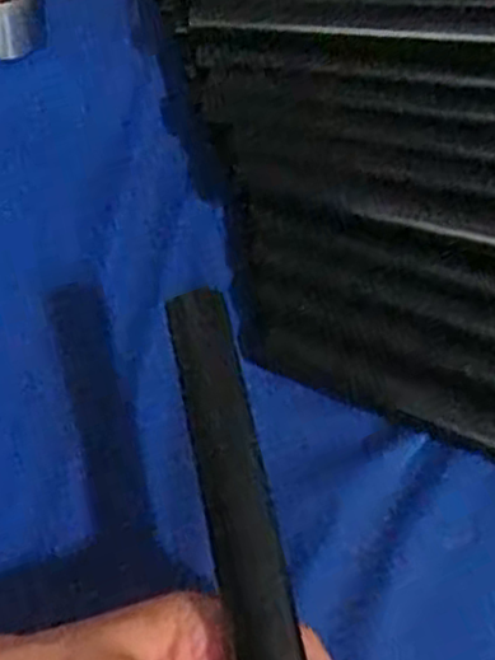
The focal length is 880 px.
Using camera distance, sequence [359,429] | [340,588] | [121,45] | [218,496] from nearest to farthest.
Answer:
[218,496]
[340,588]
[359,429]
[121,45]

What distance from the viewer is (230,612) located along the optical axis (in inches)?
13.19

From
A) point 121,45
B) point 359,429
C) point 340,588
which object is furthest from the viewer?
point 121,45

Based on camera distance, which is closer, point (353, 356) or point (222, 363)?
point (222, 363)

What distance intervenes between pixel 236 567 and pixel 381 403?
14.6 cm

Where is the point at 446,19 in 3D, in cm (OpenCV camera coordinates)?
(12.7, -19.7, 54.4)

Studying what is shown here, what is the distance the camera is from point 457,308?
1.536 feet

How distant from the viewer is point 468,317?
467 mm

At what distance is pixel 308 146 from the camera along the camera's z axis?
50.3 cm

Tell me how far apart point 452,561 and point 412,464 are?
48 mm

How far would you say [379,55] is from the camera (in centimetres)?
53.8

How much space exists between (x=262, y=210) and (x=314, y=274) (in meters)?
0.048

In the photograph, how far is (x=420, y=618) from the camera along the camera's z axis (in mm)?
400

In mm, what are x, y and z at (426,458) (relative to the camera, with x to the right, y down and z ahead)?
(88, 62, 442)

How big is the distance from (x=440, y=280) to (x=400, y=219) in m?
0.040

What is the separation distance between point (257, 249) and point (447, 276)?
4.04 inches

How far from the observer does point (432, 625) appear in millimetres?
399

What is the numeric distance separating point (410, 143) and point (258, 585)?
280 mm

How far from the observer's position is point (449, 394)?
0.455 metres

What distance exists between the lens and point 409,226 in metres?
0.482

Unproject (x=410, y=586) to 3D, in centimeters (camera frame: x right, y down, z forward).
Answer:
(7.2, 11.2, 40.8)

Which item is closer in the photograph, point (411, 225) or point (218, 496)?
point (218, 496)

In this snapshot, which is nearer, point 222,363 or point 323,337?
point 222,363
